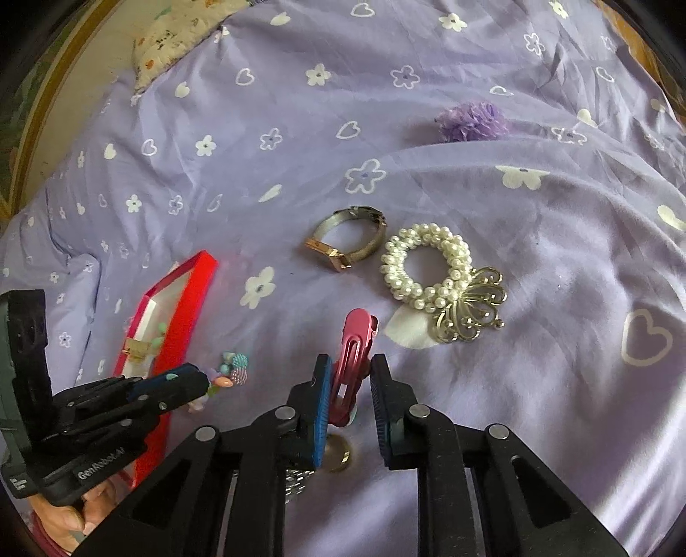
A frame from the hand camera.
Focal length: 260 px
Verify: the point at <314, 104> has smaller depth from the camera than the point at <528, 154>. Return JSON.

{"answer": false}

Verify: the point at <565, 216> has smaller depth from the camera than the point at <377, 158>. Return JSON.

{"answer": true}

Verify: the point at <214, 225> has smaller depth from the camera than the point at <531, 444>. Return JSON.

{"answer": false}

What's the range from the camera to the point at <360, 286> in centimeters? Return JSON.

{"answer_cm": 17.3}

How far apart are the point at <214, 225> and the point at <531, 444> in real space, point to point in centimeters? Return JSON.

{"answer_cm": 41.7}

